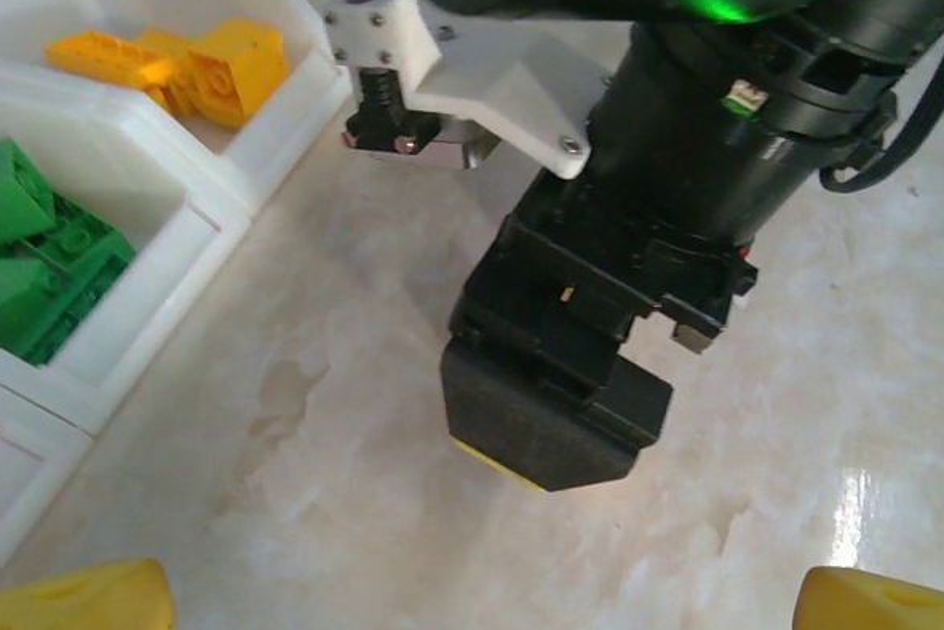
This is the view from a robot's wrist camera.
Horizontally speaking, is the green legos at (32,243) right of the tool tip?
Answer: nope
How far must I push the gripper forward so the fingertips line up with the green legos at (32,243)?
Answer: 23.4 cm.
